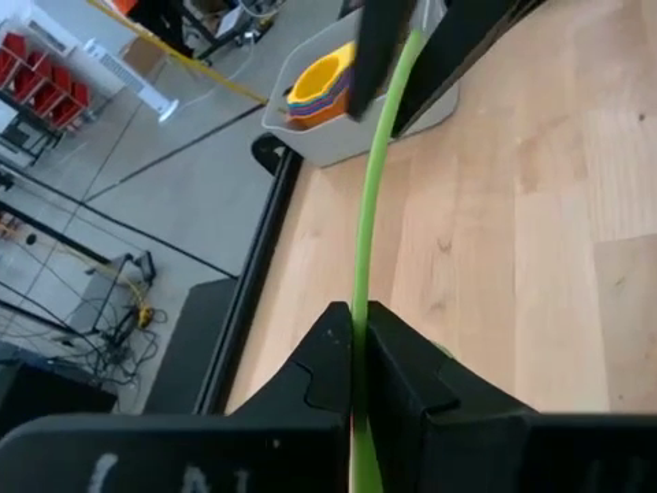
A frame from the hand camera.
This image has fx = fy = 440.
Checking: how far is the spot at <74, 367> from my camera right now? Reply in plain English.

About 7.2 feet.

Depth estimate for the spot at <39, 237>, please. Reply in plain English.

Around 8.8 feet.

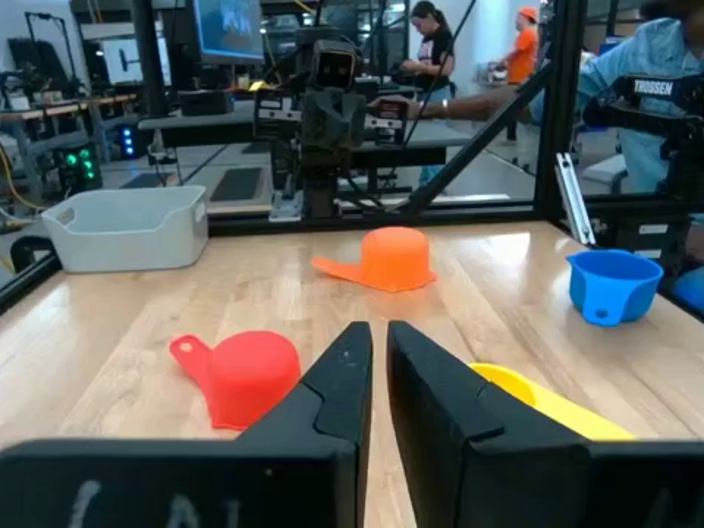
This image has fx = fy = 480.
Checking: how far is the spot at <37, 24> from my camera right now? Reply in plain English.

About 15.3 feet.

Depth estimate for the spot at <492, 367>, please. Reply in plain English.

Around 1.1 feet.

